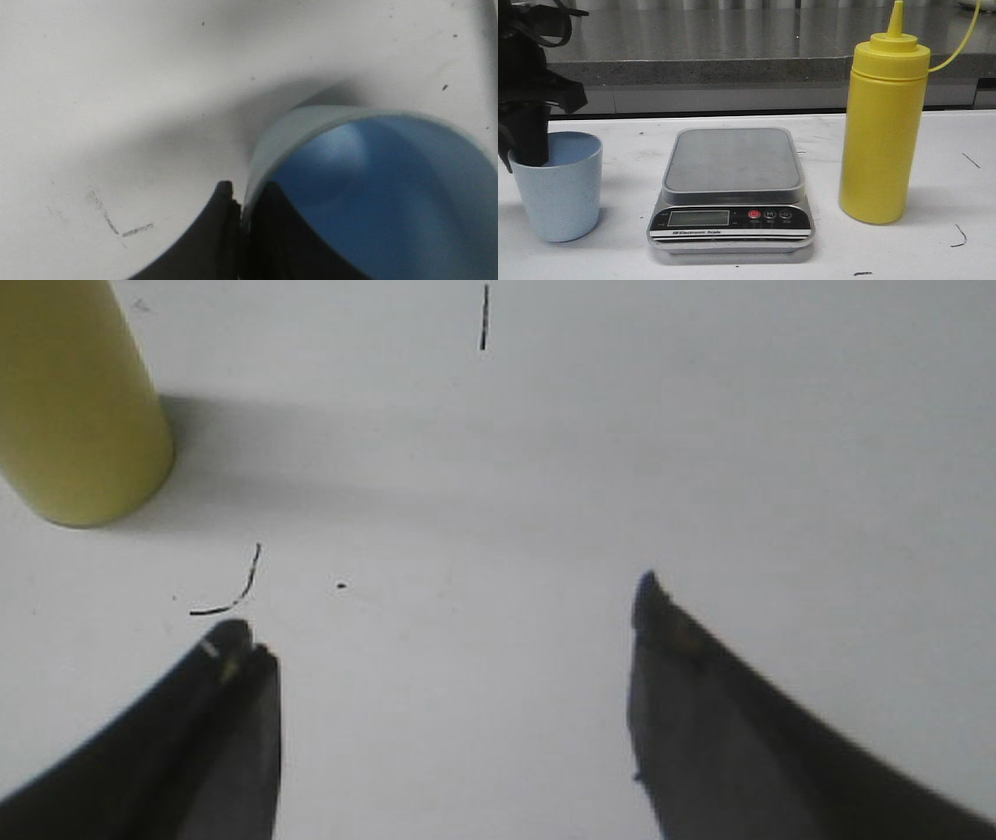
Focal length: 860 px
The fingertips will meet the bottle at (10, 325) after a gripper-frame move of 11.7 centimetres left, 1.9 centimetres up and 12.9 centimetres forward.
